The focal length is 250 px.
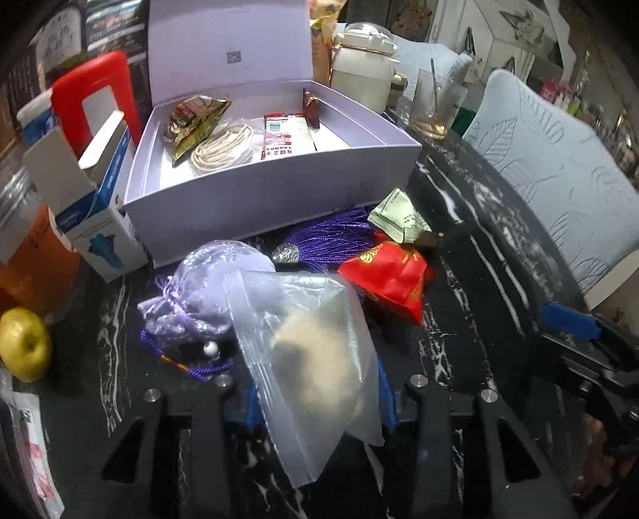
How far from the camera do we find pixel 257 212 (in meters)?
0.16

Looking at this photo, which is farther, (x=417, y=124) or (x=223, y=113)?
(x=417, y=124)

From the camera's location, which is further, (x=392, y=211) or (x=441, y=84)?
(x=441, y=84)

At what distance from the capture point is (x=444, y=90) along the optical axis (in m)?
0.26

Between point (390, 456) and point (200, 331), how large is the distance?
11.6 cm

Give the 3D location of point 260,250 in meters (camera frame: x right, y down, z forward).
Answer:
(-0.039, -0.013, 0.165)

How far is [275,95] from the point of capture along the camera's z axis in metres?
0.27

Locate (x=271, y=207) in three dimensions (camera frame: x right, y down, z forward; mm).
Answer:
(-31, -42, 158)

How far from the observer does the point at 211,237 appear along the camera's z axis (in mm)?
153

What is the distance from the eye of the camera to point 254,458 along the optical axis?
0.09m

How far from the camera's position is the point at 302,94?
0.28 m

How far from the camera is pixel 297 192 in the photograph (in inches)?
6.23

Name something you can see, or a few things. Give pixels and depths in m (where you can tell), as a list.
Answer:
- clear bag [316,359]
- box [256,200]: 0.148 m

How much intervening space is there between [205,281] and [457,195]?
26.6cm

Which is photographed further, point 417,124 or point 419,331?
point 417,124

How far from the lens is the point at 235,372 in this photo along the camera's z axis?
8.2 cm

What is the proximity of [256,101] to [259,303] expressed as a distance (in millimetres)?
295

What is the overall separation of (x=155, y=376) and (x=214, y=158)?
0.627ft
